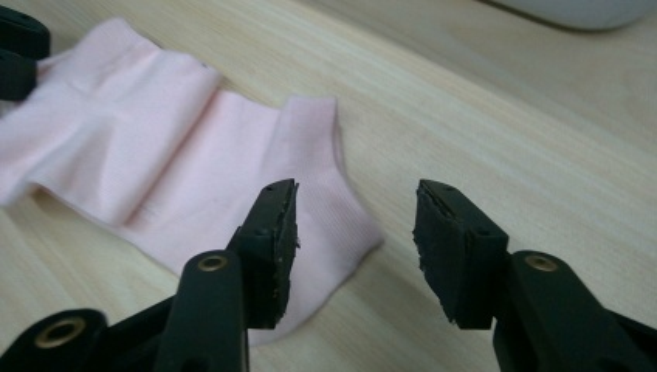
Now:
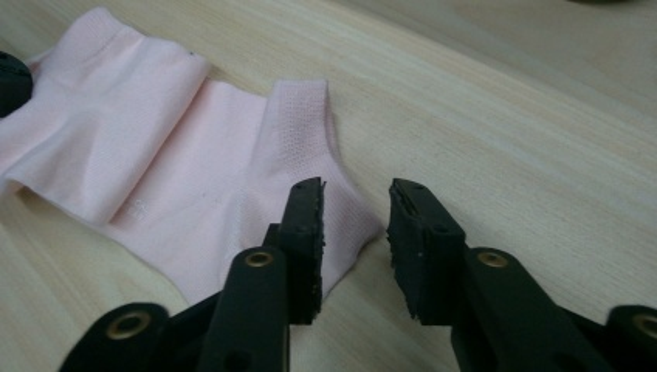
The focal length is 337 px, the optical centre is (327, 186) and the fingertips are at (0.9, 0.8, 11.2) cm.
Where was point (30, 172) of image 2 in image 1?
[51, 176]
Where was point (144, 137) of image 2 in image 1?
[160, 144]
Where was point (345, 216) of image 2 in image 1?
[346, 224]
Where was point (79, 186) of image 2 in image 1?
[96, 189]
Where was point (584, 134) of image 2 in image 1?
[562, 151]
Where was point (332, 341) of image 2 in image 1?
[337, 342]
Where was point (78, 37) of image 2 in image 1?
[96, 45]
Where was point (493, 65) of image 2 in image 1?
[483, 85]
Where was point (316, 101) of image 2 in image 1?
[326, 118]
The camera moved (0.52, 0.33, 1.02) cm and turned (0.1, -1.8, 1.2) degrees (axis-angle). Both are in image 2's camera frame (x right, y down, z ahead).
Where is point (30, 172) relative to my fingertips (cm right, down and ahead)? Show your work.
Same point in image 1: (51, 176)
Lens distortion: small
Without the rotation = (51, 176) rotated by (-0.1, 1.8, -1.2) degrees = (68, 182)
Disparity in x = 68 - 30 = 38 px
Pixels from centre = 68 - 327 = -259 px
Depth = (focal length · move right - pixels from centre · move ahead) / disparity = (337 · 0.52 - (-259) · 1.02) / 38 = (175.24 - (-264.18)) / 38 = 439.42 / 38 = 11.6 cm
Right of the camera = (x - centre x) · depth / focal length = (30 - 327) · 11.6 / 337 = -10.2 cm
Down from the camera = (y - centre y) · depth / focal length = (172 - 186) · 11.6 / 337 = -0.5 cm
From the fingertips = (right, down, depth) - fingertips = (-10.2, -0.5, 11.6) - (0.9, 0.8, 11.2) = (-11.1, -1.3, 0.4) cm
If I closed now, would that point be between the fingertips? no
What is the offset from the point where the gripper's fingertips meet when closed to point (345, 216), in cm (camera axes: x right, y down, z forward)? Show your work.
Same point in image 1: (346, 224)
Lens distortion: small
Without the rotation = (346, 224) rotated by (-0.1, 1.8, -1.2) degrees = (357, 224)
Disparity in x = 357 - 345 = 12 px
Pixels from centre = 357 - 327 = 30 px
Depth = (focal length · move right - pixels from centre · move ahead) / disparity = (337 · 0.52 - 30 · 1.02) / 12 = (175.24 - 30.6) / 12 = 144.64 / 12 = 12.1 cm
Right of the camera = (x - centre x) · depth / focal length = (345 - 327) · 12.1 / 337 = 0.6 cm
Down from the camera = (y - centre y) · depth / focal length = (216 - 186) · 12.1 / 337 = 1.1 cm
From the fingertips = (right, down, depth) - fingertips = (0.6, 1.1, 12.1) - (0.9, 0.8, 11.2) = (-0.3, 0.3, 0.9) cm
If I closed now, would that point be between the fingertips? maybe
